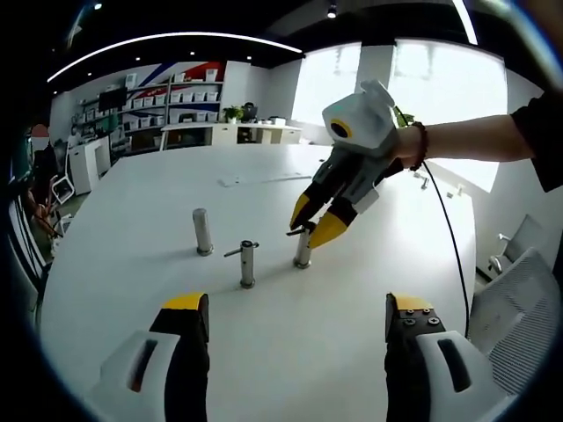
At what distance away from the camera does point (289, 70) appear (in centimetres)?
377.7

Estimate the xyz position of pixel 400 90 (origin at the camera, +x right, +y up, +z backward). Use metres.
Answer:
(1.574, 1.813, -1.949)

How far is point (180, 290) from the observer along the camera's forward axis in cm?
18.0

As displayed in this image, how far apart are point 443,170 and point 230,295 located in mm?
2619

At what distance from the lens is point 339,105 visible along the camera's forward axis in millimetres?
169

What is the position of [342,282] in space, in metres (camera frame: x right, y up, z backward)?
(0.068, -0.094, -0.239)

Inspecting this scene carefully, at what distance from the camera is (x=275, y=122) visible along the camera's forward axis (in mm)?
3496

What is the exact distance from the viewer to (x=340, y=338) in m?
0.163

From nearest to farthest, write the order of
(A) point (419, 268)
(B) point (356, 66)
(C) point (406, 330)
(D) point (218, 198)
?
(C) point (406, 330) → (A) point (419, 268) → (D) point (218, 198) → (B) point (356, 66)

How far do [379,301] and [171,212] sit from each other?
15.53 inches

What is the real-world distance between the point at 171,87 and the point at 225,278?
5365 mm

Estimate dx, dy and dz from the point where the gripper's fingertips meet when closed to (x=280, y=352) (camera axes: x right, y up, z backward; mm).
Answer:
(-16, -76, -28)

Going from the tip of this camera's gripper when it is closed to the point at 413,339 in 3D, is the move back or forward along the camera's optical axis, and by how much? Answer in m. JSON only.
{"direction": "back", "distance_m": 0.062}

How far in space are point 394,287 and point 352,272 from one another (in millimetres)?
73

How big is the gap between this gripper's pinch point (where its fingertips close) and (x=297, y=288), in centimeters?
11.1

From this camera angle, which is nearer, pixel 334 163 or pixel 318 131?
pixel 334 163

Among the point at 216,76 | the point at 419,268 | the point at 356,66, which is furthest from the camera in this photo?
the point at 216,76

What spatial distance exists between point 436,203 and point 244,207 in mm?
822

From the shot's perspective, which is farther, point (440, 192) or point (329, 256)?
point (440, 192)

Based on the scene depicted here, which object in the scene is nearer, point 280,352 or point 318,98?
point 280,352

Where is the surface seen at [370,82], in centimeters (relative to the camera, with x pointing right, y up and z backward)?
(7.9, 13.5, -14.3)

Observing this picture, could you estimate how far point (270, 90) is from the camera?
14.852 feet

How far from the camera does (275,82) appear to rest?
429.2 centimetres

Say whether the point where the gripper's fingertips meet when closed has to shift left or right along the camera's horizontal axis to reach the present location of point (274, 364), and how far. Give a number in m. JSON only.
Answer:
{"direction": "left", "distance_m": 0.021}

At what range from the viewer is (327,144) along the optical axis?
3.415 m

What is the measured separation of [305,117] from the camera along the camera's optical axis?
3761 mm

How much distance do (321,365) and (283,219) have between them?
0.877 feet
